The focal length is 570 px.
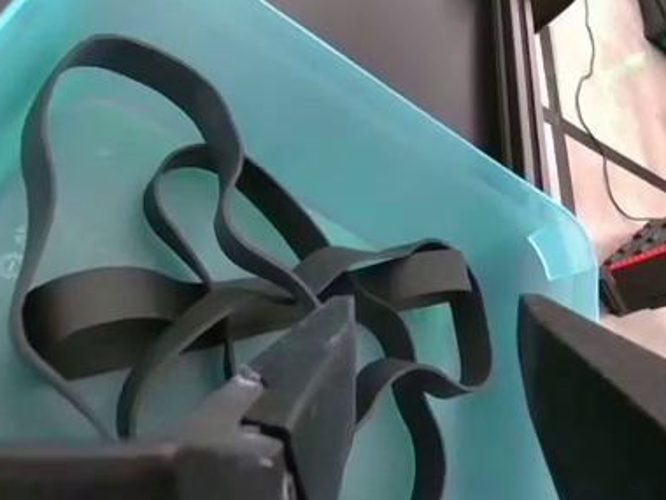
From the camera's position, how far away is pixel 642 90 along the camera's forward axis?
2390mm

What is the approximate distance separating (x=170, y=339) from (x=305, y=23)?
0.567 feet

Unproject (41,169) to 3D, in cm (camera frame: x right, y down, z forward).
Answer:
(-7.8, -2.2, 15.8)

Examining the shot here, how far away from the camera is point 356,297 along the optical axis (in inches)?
7.87

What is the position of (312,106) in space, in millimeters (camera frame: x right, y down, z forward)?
(-6, -46, 181)

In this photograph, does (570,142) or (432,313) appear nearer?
(432,313)

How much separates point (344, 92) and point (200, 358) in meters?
0.09

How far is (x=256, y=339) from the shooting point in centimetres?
18.6

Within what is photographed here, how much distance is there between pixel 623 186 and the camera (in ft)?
6.49

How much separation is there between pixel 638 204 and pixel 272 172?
6.962 ft

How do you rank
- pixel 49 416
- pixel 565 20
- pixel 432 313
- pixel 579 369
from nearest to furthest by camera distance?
pixel 579 369
pixel 49 416
pixel 432 313
pixel 565 20

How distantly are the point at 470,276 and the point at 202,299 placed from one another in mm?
101

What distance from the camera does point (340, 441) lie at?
94 millimetres

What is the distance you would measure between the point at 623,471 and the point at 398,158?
0.14m

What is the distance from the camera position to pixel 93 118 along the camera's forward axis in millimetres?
187

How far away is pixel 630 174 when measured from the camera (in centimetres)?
205.0

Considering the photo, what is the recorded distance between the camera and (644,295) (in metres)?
1.58

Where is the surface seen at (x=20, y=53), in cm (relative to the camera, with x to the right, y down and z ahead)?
(-7.0, -4.4, 13.1)

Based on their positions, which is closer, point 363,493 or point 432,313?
point 363,493

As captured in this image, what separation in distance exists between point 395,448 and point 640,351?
0.457ft

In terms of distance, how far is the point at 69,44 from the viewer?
6.14 inches

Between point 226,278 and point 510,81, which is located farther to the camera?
point 510,81

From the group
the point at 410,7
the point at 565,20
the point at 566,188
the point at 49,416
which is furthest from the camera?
the point at 565,20
